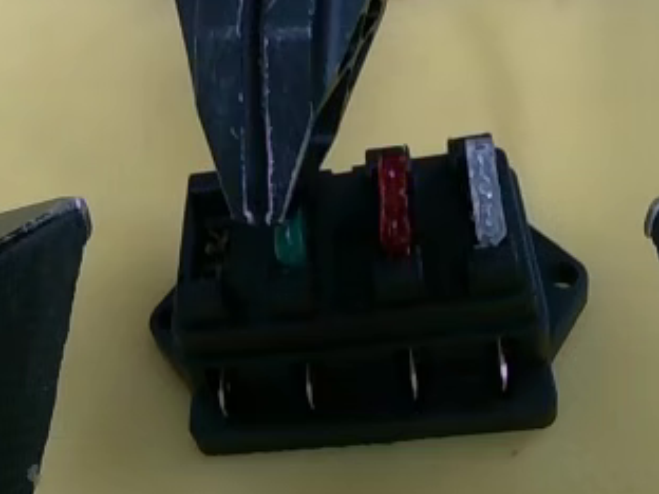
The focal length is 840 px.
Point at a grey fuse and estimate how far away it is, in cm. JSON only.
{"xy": [480, 195], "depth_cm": 13.8}
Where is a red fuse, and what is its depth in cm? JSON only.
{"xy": [393, 199], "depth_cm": 13.7}
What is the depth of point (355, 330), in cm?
13.6
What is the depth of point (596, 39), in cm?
20.3
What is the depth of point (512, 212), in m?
0.140
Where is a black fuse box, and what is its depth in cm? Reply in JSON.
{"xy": [362, 330], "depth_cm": 13.6}
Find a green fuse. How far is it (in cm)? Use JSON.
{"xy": [290, 243], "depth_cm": 13.9}
